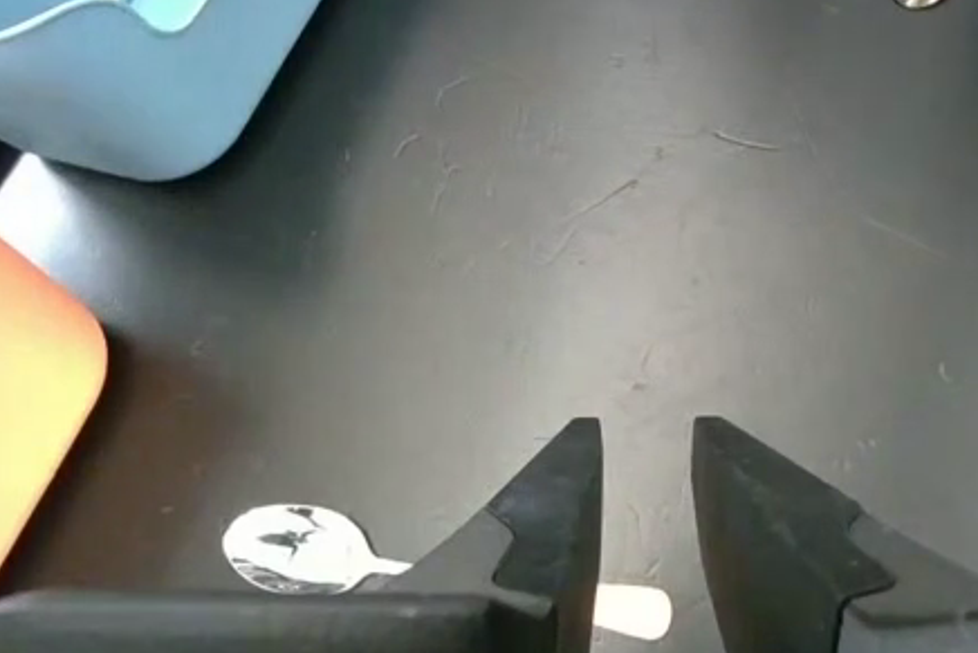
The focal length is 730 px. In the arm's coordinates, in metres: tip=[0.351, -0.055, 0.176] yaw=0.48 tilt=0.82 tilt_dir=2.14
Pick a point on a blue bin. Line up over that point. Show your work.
Blue bin: pixel (93, 28)
Spot straight below the gripper: (654, 586)
Offset right in the picture: about -0.207 m
Offset up in the picture: about 0.196 m
Picture right, in the arm's axes = (cos(yaw), sin(yaw)) = (cos(0.48), sin(0.48)) = (0.887, 0.462)
Picture up, in the arm's axes = (-sin(yaw), cos(yaw)) = (-0.462, 0.887)
Move = offset right * picture right + offset up * picture up = -0.207 * (0.887, 0.462) + 0.196 * (-0.462, 0.887) = (-0.274, 0.078) m
New position = tip + move = (0.351, -0.055) + (-0.274, 0.078) = (0.077, 0.023) m
Length of the move = sqrt((-0.274)^2 + 0.078^2) = 0.285 m
Lined up already (within 0.02 m)? 0.285 >= 0.02, so no
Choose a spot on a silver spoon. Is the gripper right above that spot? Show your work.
Silver spoon: pixel (297, 548)
Spot straight below the gripper: (654, 586)
Offset right in the picture: about -0.135 m
Offset up in the picture: about 0.013 m
Picture right, in the arm's axes = (cos(yaw), sin(yaw)) = (cos(0.48), sin(0.48)) = (0.887, 0.462)
Picture up, in the arm's axes = (-sin(yaw), cos(yaw)) = (-0.462, 0.887)
Move = offset right * picture right + offset up * picture up = -0.135 * (0.887, 0.462) + 0.013 * (-0.462, 0.887) = (-0.126, -0.051) m
New position = tip + move = (0.351, -0.055) + (-0.126, -0.051) = (0.225, -0.106) m
Length of the move = sqrt((-0.126)^2 + (-0.051)^2) = 0.136 m
Lined up (within 0.02 m)? 0.136 >= 0.02, so no
